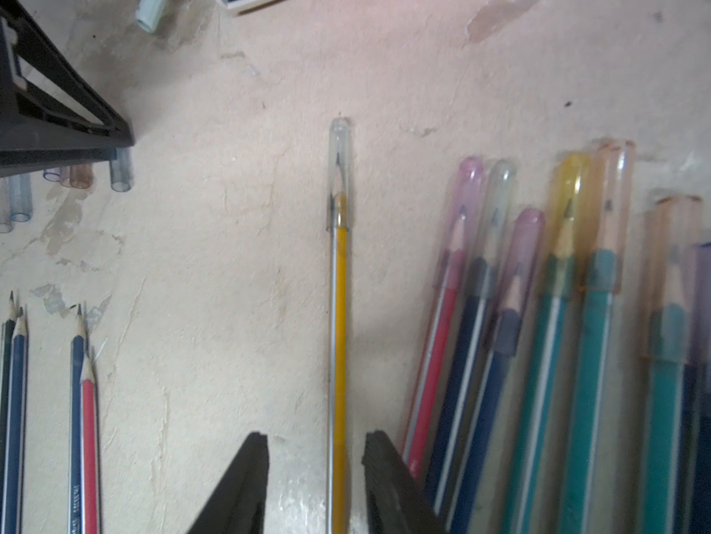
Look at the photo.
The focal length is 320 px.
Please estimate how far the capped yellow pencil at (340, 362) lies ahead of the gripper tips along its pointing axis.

Still 0.036 m.

